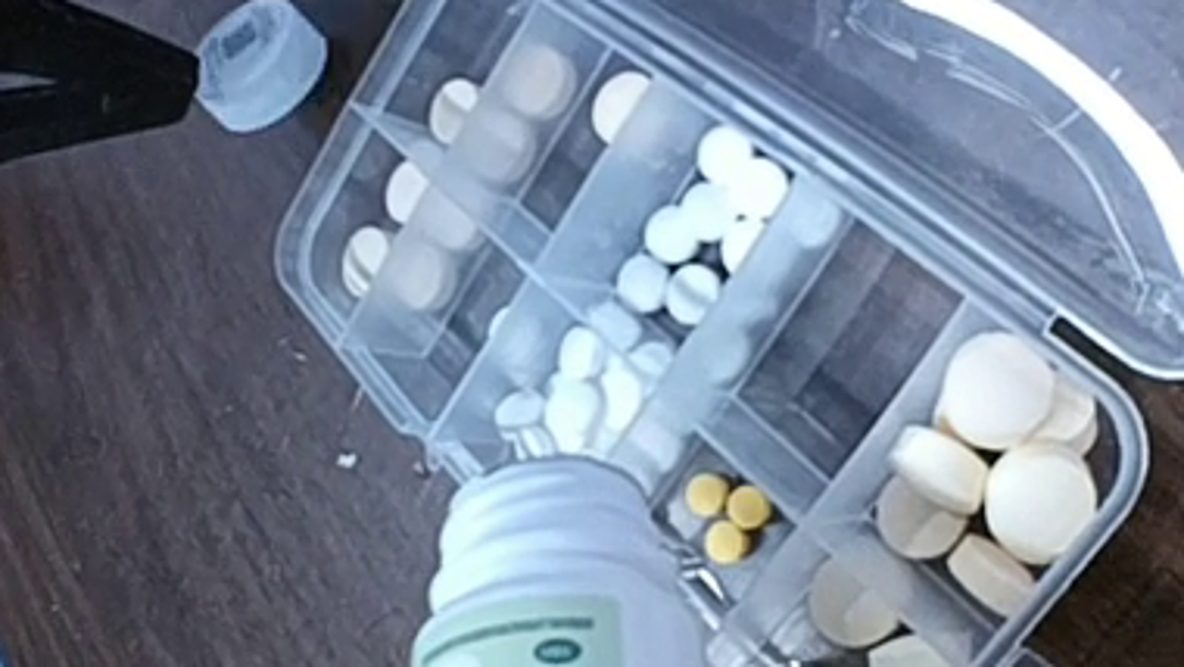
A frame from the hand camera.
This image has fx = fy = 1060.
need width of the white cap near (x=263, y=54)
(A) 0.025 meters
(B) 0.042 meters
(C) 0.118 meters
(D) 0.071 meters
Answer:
(A) 0.025 meters
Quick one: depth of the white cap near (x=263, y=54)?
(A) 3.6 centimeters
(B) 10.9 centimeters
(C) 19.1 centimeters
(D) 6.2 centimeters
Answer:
(C) 19.1 centimeters
